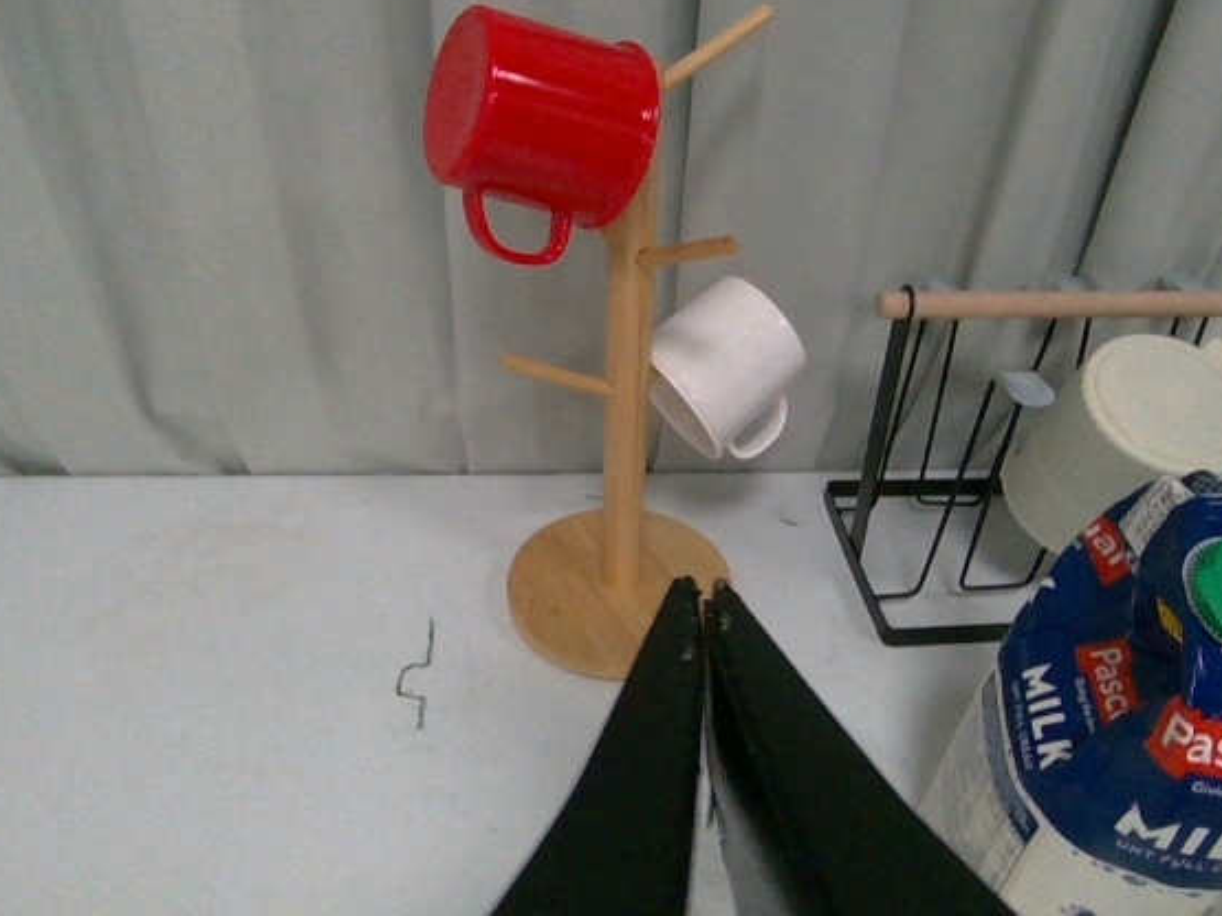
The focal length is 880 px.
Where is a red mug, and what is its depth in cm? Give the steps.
Location: (542, 117)
Edge pixels: (426, 115), (645, 171)
Size in the image = √((645 - 426)² + (171 - 115)²) = 226 px
True size ≈ 8.8 cm
Depth = focal length · true size / size in the image = 880 · 8.8 / 226 = 34.3 cm
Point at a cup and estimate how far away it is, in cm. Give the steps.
Location: (727, 355)
Edge pixels: (675, 425), (782, 318)
Size in the image = √((782 - 675)² + (425 - 318)²) = 151 px
True size ≈ 7.6 cm
Depth = focal length · true size / size in the image = 880 · 7.6 / 151 = 44.3 cm
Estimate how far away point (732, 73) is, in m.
0.42
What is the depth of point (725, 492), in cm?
58.2
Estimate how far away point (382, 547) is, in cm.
53.2
